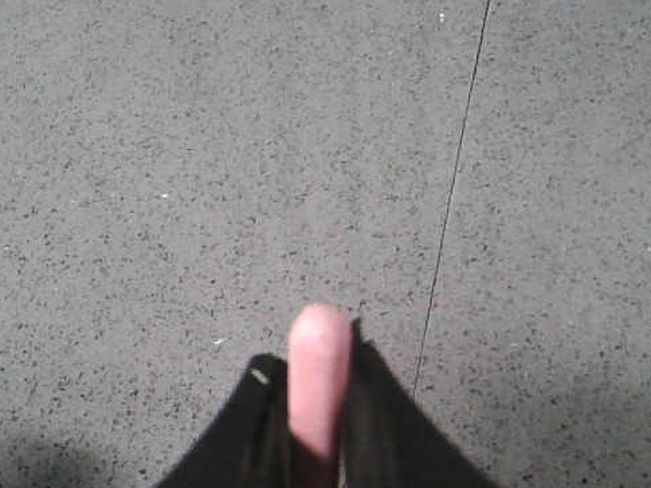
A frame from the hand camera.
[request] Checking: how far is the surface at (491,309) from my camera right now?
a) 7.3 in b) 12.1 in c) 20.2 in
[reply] b
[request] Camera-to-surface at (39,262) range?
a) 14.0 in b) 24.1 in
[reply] a
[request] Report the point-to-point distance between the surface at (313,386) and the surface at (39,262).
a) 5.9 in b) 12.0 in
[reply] b
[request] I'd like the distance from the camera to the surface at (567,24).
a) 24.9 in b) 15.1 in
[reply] b
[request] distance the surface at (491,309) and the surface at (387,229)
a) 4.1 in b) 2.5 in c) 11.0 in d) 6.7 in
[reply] b
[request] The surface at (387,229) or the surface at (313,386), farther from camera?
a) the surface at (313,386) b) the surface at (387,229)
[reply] b
